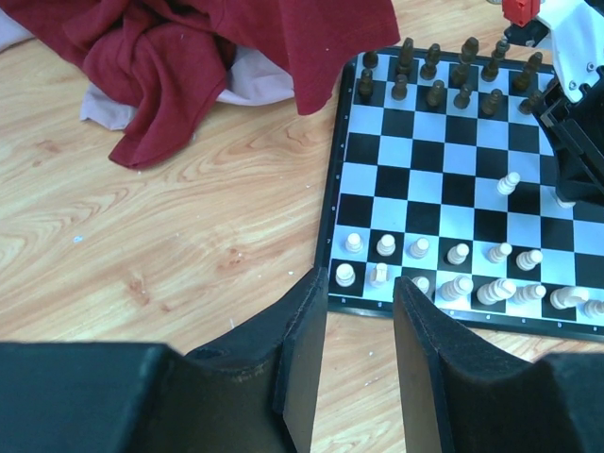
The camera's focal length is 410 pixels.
camera to the board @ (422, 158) distance pls
1) 39.6 centimetres
2) 84.7 centimetres
3) 123.8 centimetres
4) 57.9 centimetres
1
camera to the red cloth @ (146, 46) distance pls
1) 33.4 centimetres
2) 55.6 centimetres
1
On which side, left or right, of the fingers is the red cloth?
1) right
2) left
2
